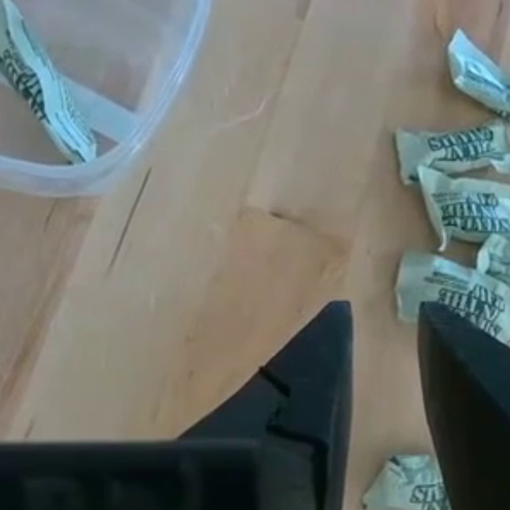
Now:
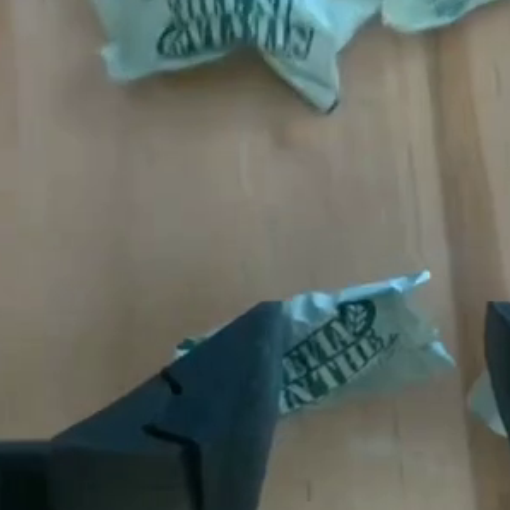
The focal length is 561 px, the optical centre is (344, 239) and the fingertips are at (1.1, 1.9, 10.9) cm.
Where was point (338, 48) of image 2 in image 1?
[507, 339]
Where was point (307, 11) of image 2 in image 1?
[502, 319]
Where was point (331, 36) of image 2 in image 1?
[506, 333]
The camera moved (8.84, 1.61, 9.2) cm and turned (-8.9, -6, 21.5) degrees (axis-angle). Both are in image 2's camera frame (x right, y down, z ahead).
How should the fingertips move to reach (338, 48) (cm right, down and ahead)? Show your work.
In image 1: (507, 339)
Lens distortion: small
Corrected for the turn = (507, 339) rotated by (8.9, 6, -21.5) degrees = (580, 175)
Parallax in x = 580 - 338 = 242 px
Pixels from centre = 580 - 344 = 236 px
Depth = (focal length * move right - pixels from centre * move ahead) / parallax = (561 * 8.84 - 236 * 9.2) / 242 = (4959.24 - 2171.2) / 242 = 2788.04 / 242 = 11.5 cm
Right of the camera = (x - centre x) * depth / focal length = (338 - 344) * 11.5 / 561 = -0.1 cm
Down from the camera = (y - centre y) * depth / focal length = (48 - 239) * 11.5 / 561 = -3.9 cm
From the fingertips = (right, down, depth) - fingertips = (-0.1, -3.9, 11.5) - (1.1, 1.9, 10.9) = (-1.2, -5.8, 0.6) cm
Between the fingers? no
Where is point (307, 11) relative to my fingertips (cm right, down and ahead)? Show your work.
In image 1: (502, 319)
Lens distortion: small
Corrected for the turn = (502, 319) rotated by (8.9, 6, -21.5) degrees = (569, 158)
Parallax in x = 569 - 307 = 262 px
Pixels from centre = 569 - 344 = 225 px
Depth = (focal length * move right - pixels from centre * move ahead) / parallax = (561 * 8.84 - 225 * 9.2) / 262 = (4959.24 - 2070) / 262 = 2889.24 / 262 = 11.0 cm
Right of the camera = (x - centre x) * depth / focal length = (307 - 344) * 11.0 / 561 = -0.7 cm
Down from the camera = (y - centre y) * depth / focal length = (11 - 239) * 11.0 / 561 = -4.5 cm
From the fingertips = (right, down, depth) - fingertips = (-0.7, -4.5, 11.0) - (1.1, 1.9, 10.9) = (-1.8, -6.4, 0.1) cm
Between the fingers? no
